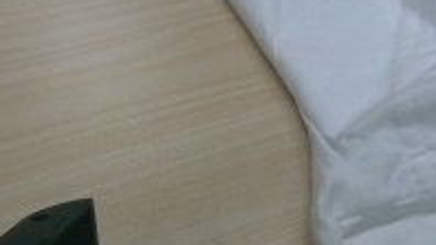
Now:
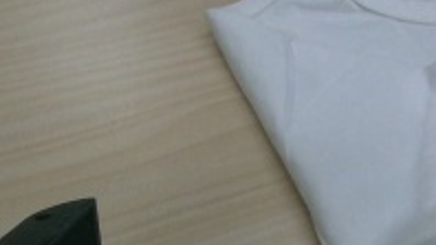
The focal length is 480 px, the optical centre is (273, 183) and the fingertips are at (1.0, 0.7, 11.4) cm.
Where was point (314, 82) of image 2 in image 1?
[299, 2]
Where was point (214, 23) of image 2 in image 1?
out of view
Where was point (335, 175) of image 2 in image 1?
[318, 69]
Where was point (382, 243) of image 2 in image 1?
[357, 115]
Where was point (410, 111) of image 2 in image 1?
[385, 25]
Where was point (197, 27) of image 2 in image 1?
out of view
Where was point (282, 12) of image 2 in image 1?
out of view
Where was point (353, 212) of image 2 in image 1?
[333, 96]
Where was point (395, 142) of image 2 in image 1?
[370, 46]
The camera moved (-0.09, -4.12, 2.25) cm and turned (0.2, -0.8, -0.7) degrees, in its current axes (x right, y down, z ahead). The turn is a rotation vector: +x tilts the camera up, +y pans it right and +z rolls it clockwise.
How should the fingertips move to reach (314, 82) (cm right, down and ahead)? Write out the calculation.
Match in image 1: (299, 2)
Lens distortion: small
Corrected for the turn = (299, 2) rotated by (-0.2, 0.8, 0.7) degrees = (308, 4)
Shift in y = 4 - 82 = -78 px
Pixels from centre = 4 - 183 = -179 px
Depth = (focal length · move down - pixels from centre · move ahead) / shift = (480 · (-4.12) - (-179) · 2.25) / (-78) = (-1977.6 - (-402.75)) / (-78) = -1574.85 / (-78) = 20.2 cm
Right of the camera = (x - centre x) · depth / focal length = (314 - 273) · 20.2 / 480 = 1.7 cm
Down from the camera = (y - centre y) · depth / focal length = (82 - 183) · 20.2 / 480 = -4.3 cm
From the fingertips = (right, down, depth) - fingertips = (1.7, -4.3, 20.2) - (1.0, 0.7, 11.4) = (0.7, -5.0, 8.8) cm
Between the fingers? no
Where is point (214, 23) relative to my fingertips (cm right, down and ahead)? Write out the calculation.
Match in image 1: out of view, so can't triangulate
Depth by eye ≈ 21.5 cm
Right of the camera = (x - centre x) · depth / focal length = (214 - 273) · 21.5 / 480 = -2.6 cm
Down from the camera = (y - centre y) · depth / focal length = (23 - 183) · 21.5 / 480 = -7.2 cm
From the fingertips = (right, down, depth) - fingertips = (-2.6, -7.2, 21.5) - (1.0, 0.7, 11.4) = (-3.6, -7.9, 10.1) cm
Between the fingers? no
